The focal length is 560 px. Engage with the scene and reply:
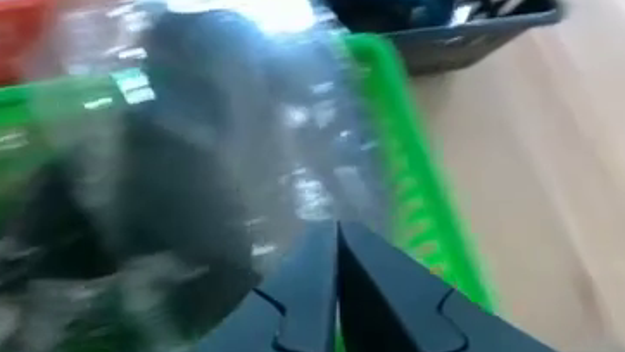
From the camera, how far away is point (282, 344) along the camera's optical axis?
0.061 m

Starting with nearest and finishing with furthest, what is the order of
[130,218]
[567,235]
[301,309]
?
[301,309] < [130,218] < [567,235]

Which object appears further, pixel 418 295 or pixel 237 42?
pixel 237 42

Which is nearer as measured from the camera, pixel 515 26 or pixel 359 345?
pixel 359 345

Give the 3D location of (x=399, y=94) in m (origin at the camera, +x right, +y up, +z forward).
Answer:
(0.027, 0.026, 0.177)

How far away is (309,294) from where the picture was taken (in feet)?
0.241

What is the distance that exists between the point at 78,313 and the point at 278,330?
8.2 centimetres

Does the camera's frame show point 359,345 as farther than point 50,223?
No

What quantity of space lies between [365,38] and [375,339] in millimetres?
124

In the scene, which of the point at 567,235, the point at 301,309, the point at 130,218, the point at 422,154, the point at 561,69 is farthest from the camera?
the point at 561,69

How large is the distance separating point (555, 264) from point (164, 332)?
17.3 cm

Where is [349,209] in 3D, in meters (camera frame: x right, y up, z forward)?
(0.009, -0.008, 0.137)

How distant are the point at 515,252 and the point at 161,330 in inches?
6.31

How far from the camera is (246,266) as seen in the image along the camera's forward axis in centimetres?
12.0

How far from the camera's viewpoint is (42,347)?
0.132 metres

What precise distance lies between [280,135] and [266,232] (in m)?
0.024

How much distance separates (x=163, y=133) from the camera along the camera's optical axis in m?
0.122

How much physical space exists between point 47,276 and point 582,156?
0.735 ft

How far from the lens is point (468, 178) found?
0.238 meters

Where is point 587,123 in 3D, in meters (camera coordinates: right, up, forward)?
(0.127, 0.025, 0.263)

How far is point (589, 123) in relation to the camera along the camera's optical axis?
0.864ft

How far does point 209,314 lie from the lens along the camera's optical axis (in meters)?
0.117

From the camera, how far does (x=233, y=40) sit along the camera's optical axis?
0.134 metres
